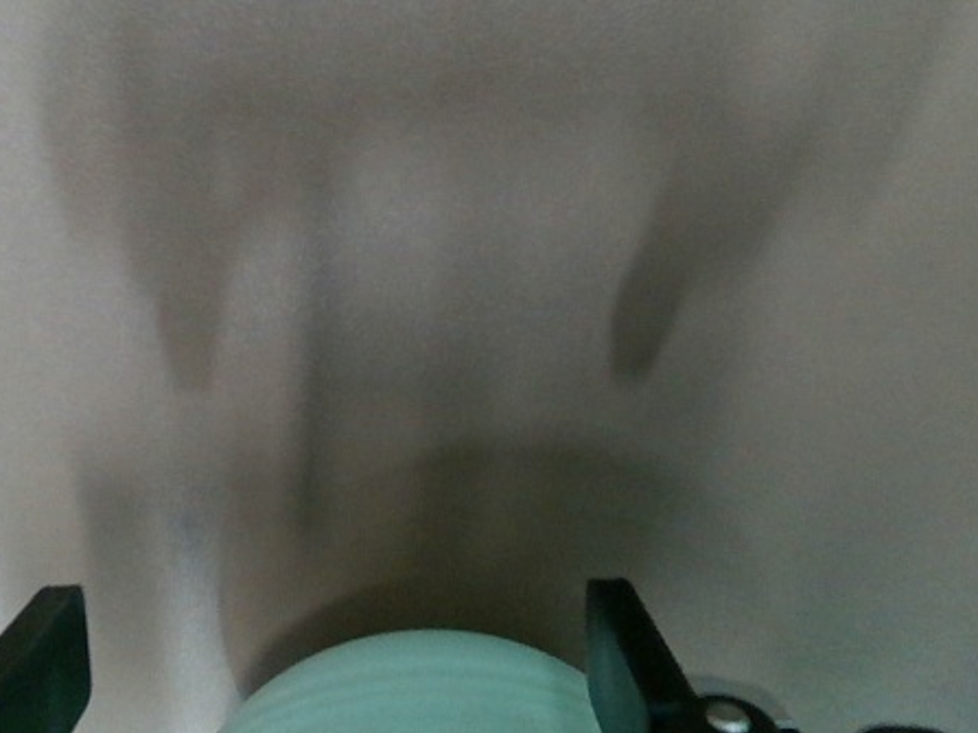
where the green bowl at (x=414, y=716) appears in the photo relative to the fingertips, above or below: Below
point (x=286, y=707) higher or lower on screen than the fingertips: Lower
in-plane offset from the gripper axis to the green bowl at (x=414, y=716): Right by 1.4cm, down by 2.1cm
